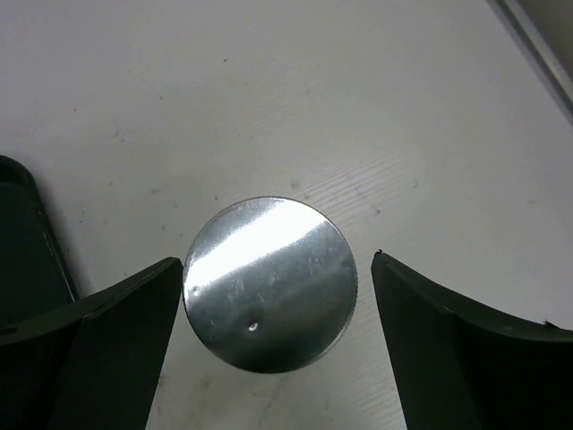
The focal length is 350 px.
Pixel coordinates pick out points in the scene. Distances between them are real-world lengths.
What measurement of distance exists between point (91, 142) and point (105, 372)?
9.38 inches

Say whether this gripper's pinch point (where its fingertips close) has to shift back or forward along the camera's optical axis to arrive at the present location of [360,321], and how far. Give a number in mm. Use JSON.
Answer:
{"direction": "forward", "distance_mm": 107}

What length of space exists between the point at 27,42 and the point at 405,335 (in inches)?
14.28

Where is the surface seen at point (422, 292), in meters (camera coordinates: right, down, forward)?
(0.037, 0.021, 0.097)

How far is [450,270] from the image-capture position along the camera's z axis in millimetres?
264

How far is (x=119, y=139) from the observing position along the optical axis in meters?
0.278

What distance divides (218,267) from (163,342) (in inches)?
1.45

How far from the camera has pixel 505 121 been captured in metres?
0.287

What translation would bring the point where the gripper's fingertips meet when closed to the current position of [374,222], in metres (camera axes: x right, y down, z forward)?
(0.071, -0.016, 0.120)

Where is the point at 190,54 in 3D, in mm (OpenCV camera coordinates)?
(-82, -137, 292)

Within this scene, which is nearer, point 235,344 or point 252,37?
point 235,344

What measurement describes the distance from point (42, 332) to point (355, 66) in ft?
0.945

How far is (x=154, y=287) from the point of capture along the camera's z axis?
0.121 meters

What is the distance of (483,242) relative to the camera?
0.268 meters

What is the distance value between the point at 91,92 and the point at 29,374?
280 millimetres

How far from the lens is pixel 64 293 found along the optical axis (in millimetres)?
255

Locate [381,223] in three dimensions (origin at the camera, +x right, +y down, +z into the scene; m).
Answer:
(0.072, 0.004, 0.269)

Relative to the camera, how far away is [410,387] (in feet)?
0.342

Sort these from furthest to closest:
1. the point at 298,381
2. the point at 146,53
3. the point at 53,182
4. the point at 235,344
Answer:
the point at 146,53
the point at 53,182
the point at 298,381
the point at 235,344

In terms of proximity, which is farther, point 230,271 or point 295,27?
point 295,27

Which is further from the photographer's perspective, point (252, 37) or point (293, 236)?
point (252, 37)

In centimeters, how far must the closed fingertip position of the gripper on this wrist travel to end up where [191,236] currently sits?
13.4

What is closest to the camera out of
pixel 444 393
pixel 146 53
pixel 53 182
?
pixel 444 393

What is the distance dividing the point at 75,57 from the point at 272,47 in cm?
16.4

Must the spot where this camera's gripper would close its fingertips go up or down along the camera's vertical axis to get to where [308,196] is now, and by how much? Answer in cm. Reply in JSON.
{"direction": "up", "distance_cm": 3.6}

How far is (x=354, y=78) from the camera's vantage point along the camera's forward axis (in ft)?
0.955

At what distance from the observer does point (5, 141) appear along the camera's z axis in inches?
10.84
